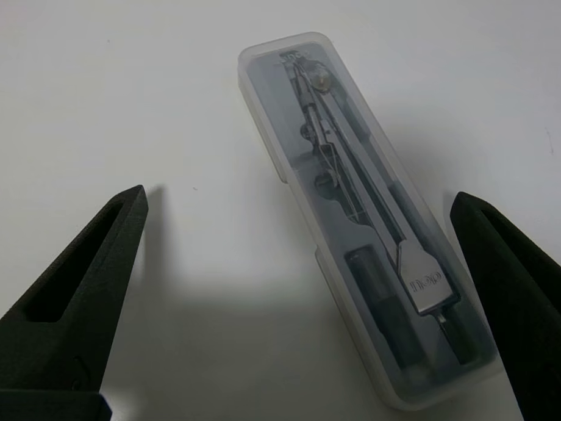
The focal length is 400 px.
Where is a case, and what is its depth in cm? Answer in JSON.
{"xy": [400, 284], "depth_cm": 12.5}
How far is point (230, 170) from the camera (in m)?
0.150
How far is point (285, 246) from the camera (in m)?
0.139
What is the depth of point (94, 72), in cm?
16.6
